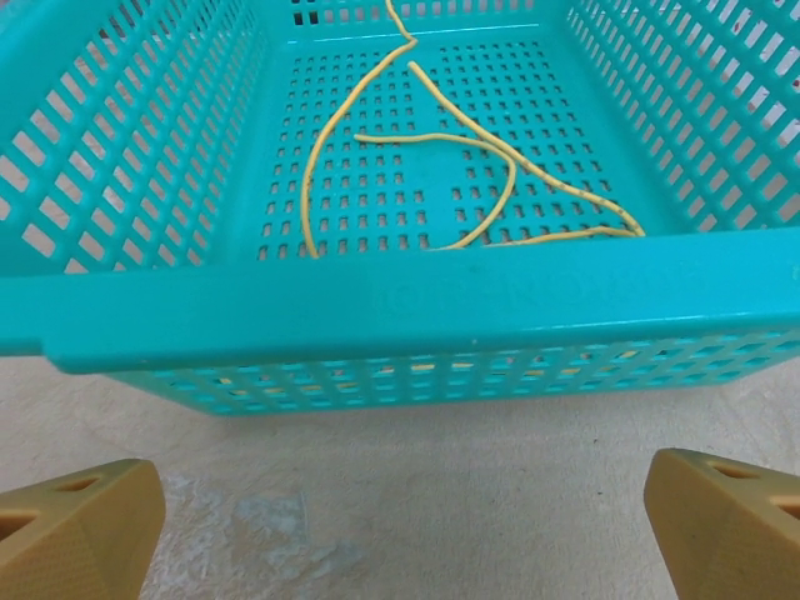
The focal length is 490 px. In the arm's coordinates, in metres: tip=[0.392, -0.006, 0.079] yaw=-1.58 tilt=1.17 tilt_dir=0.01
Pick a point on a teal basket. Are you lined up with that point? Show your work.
Teal basket: pixel (348, 325)
Where the gripper would land if it went straight down: (399, 474)
Error right in the picture ≈ -0.005 m
Error up in the picture ≈ 0.006 m
Picture right, in the arm's axes = (cos(yaw), sin(yaw)) = (cos(-1.58), sin(-1.58)) = (-0.009, -1.000)
Picture up, in the arm's axes = (-sin(yaw), cos(yaw)) = (1.000, -0.009)
Move = error right · picture right + error up · picture up = -0.005 · (-0.009, -1.000) + 0.006 · (1.000, -0.009) = (0.006, 0.005) m
Goal = tip + move = (0.392, -0.006) + (0.006, 0.005) = (0.398, -0.001) m
Distance to move = √(0.006² + 0.005²) = 0.008 m
Lined up (within 0.02 m)? 0.008 < 0.02, so yes
